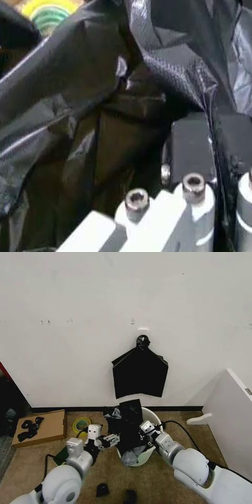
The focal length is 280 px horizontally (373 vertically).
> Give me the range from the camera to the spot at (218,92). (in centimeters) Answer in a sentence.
Seen from the camera, the spot at (218,92) lies at a depth of 12.4 cm.
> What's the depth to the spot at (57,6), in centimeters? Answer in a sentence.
Relative to the camera, the spot at (57,6) sits at a depth of 56.5 cm.
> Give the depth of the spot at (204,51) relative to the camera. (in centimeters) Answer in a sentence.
The distance from the camera to the spot at (204,51) is 13.6 cm.
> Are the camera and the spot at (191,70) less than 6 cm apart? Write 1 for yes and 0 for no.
0
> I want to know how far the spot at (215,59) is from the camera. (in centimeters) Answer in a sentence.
The z-distance from the camera to the spot at (215,59) is 13.6 cm.
